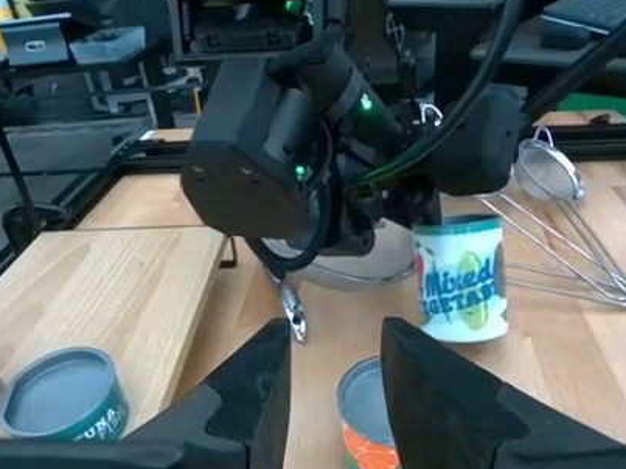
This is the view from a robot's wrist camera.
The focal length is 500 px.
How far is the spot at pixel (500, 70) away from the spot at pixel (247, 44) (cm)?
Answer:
74.1cm
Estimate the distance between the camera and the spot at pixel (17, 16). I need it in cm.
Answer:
200.3cm
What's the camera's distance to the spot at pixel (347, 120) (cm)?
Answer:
28.8cm
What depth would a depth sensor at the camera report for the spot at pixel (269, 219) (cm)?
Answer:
25.5cm
